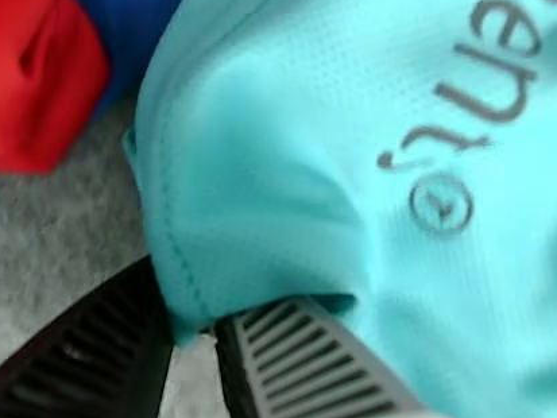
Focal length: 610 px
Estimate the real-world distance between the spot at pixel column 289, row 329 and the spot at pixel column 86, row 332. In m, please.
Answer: 0.033m
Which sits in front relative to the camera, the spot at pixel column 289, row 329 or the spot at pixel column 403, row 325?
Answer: the spot at pixel column 289, row 329
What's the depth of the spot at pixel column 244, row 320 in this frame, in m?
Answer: 0.106m
